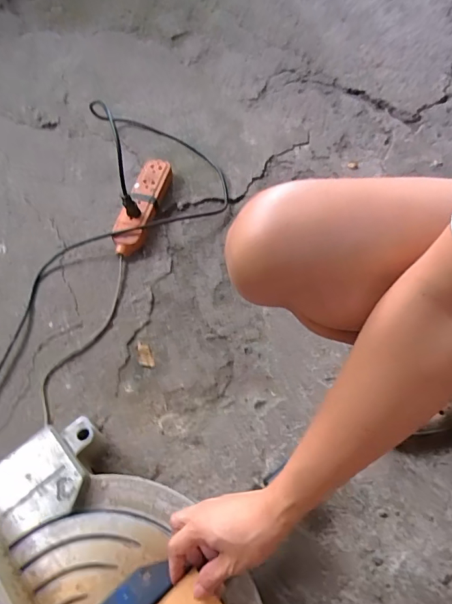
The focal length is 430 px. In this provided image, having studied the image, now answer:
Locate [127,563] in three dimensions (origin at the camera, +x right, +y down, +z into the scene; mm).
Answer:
(-108, 286, 476)

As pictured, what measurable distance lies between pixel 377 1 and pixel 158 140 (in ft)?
2.40

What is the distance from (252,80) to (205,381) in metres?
0.72

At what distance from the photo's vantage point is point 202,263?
2.490 feet

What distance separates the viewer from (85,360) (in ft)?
2.22

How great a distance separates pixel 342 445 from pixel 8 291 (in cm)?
60.5

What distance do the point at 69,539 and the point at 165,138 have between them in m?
0.73

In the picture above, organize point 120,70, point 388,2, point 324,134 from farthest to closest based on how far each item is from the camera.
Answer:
point 388,2 > point 120,70 > point 324,134

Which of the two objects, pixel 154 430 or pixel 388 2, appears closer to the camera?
pixel 154 430

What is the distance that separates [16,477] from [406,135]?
92.5 centimetres

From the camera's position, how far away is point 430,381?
0.32m

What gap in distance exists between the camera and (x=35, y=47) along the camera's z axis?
1.05m

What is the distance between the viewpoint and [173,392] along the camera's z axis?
0.66 metres

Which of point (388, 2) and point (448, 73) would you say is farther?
point (388, 2)

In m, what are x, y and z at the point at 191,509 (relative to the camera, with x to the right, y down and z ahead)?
(-0.037, 0.222, 0.467)

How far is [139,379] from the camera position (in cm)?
66.6

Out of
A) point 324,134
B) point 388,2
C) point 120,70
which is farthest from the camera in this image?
point 388,2

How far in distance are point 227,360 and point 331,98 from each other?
653 mm

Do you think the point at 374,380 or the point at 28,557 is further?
the point at 28,557

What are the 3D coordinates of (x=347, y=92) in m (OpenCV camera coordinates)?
(0.271, -0.466, 0.972)

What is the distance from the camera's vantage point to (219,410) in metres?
0.64

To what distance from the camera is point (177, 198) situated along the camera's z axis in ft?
2.72

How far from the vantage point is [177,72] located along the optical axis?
1004mm
